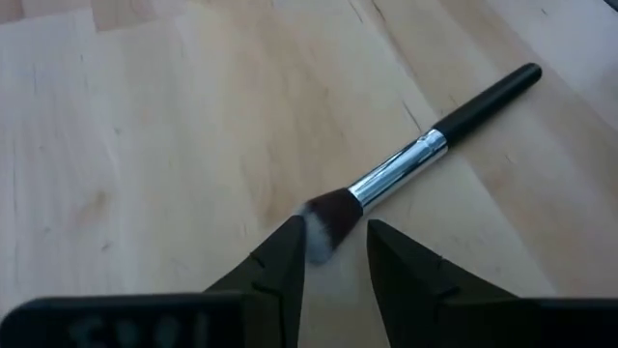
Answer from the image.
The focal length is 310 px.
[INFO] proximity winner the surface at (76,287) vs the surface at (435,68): The surface at (76,287)
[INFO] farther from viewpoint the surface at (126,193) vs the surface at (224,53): The surface at (224,53)
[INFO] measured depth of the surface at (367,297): 107 millimetres
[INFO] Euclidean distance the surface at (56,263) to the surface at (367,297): 107 millimetres
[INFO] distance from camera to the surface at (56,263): 106 millimetres
